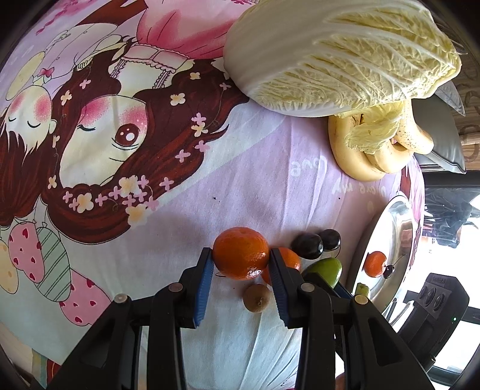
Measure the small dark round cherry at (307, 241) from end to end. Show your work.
Real size ≈ 3.2 cm
Edges: (307, 232), (307, 259)
Size in the image = 259 - 232 = 27 px
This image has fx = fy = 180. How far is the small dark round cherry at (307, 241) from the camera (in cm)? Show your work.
Distance = focal length · real size / size in the image = 180 · 3.2 / 27 = 21.3 cm
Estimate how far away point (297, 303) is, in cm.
7.1
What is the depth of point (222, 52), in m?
0.18
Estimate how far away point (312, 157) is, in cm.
22.4
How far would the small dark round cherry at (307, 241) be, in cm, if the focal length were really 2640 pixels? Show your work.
Distance = focal length · real size / size in the image = 2640 · 3.2 / 27 = 312.9 cm
